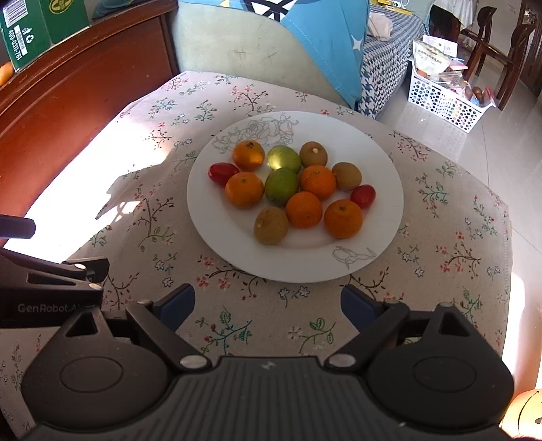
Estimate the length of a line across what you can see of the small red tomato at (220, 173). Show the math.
Physical span ≈ 2.3 cm
Opposite edges: (213, 181), (230, 163)
Span in the image = √((230 - 213)² + (181 - 163)²) = 25 px
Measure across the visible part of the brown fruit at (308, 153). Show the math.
Physical span ≈ 2.6 cm
Opposite edges: (299, 155), (326, 152)
Span in the image = √((326 - 299)² + (155 - 152)²) = 27 px
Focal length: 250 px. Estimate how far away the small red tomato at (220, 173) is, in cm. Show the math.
Distance from the camera = focal length × physical span / span in the image = 250 × 2.3 / 25 = 23.0 cm
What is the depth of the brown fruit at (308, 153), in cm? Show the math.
Distance from the camera = focal length × physical span / span in the image = 250 × 2.6 / 27 = 24.1 cm
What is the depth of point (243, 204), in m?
0.215
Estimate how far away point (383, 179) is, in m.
0.228
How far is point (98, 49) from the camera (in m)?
0.232
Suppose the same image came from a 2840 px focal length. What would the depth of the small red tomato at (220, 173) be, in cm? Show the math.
Distance from the camera = focal length × physical span / span in the image = 2840 × 2.3 / 25 = 261.3 cm
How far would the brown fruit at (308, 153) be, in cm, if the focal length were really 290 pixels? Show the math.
Distance from the camera = focal length × physical span / span in the image = 290 × 2.6 / 27 = 27.9 cm
